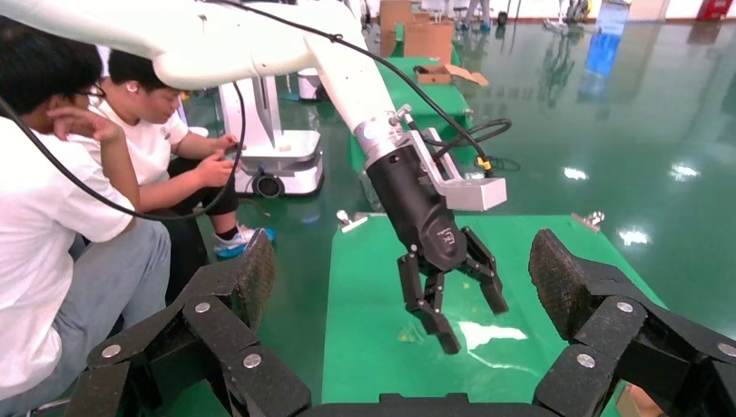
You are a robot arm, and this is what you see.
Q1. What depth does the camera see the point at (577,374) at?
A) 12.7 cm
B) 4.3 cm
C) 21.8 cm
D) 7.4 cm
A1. D

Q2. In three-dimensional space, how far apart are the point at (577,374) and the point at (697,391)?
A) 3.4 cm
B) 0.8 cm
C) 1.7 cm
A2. A

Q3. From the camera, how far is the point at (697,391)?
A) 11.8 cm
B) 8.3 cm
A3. B

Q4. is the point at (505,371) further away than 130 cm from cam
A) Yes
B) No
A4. B

